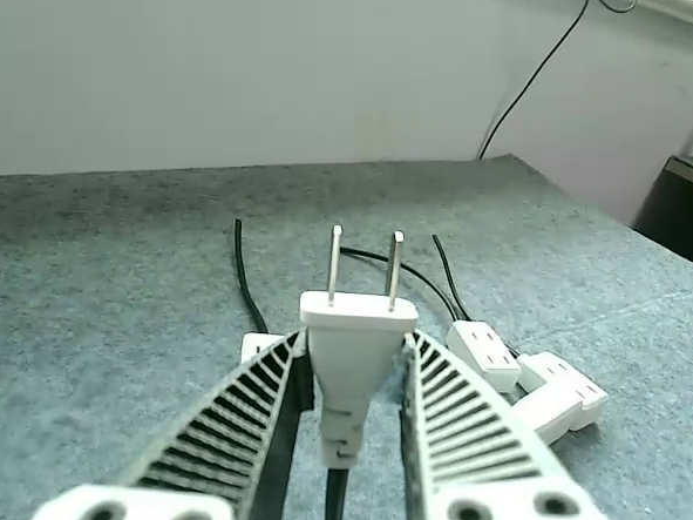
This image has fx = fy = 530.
Query: distance from the surface at (327,459) to the surface at (632,169)? No need to be exact.
Result: 1021 millimeters
Query: Judging from the image, how far is the surface at (568,159) from the surface at (631,321)? No need to be exact.
Result: 468 millimeters
Query: Estimate, in the real 3D scene, the distance from the surface at (653,80) to the surface at (436,418). No need to be exact.
Result: 945 millimeters
Query: Given the surface at (436,418) and the surface at (284,231), return the one farther from the camera.
Result: the surface at (284,231)
